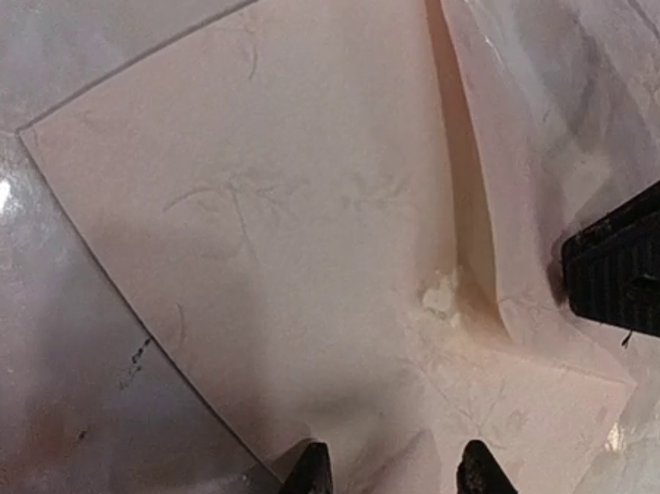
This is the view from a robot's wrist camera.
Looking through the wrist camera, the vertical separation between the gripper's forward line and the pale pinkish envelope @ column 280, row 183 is 4.7 cm up.
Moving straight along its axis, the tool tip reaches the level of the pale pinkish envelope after 3.0 cm.
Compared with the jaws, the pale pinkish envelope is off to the left.
